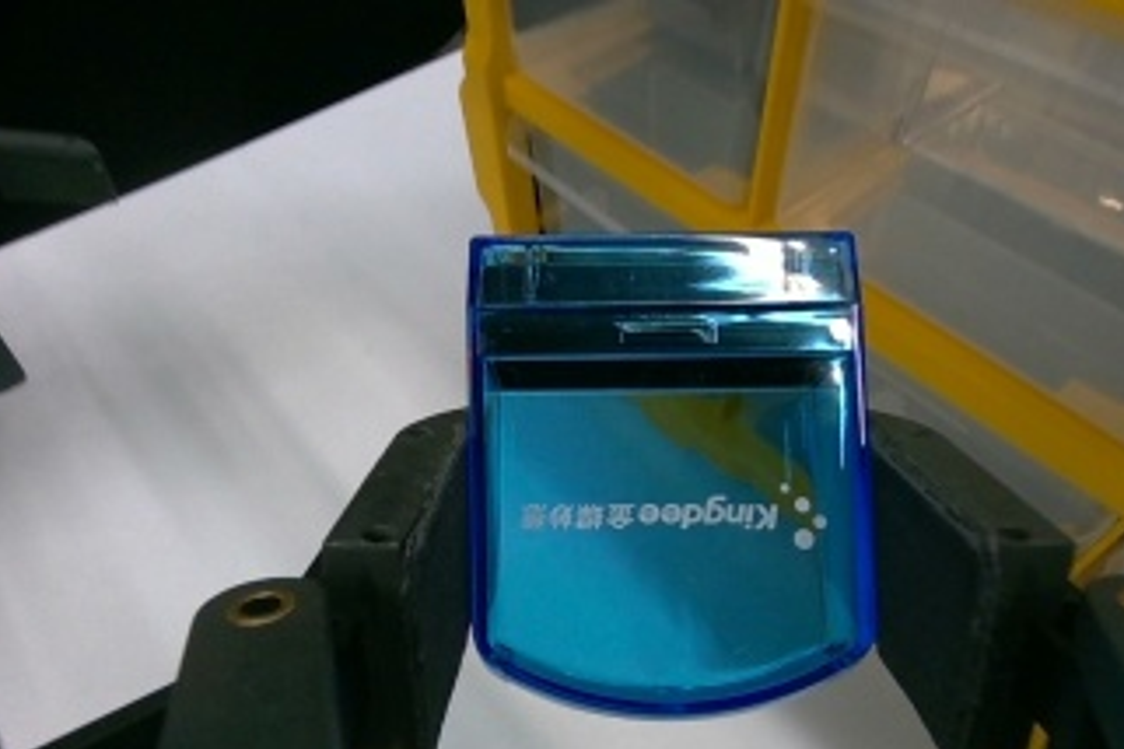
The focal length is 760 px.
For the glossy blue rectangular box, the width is 46 mm.
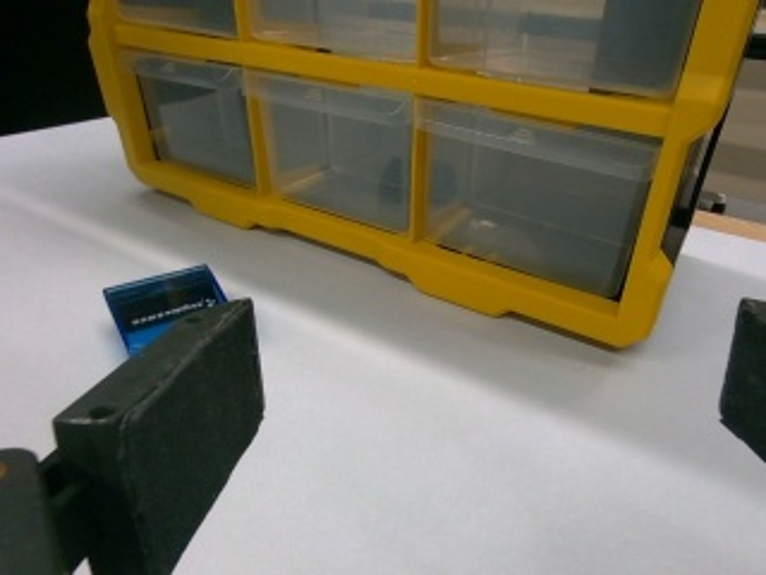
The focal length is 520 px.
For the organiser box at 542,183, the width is 109 mm.
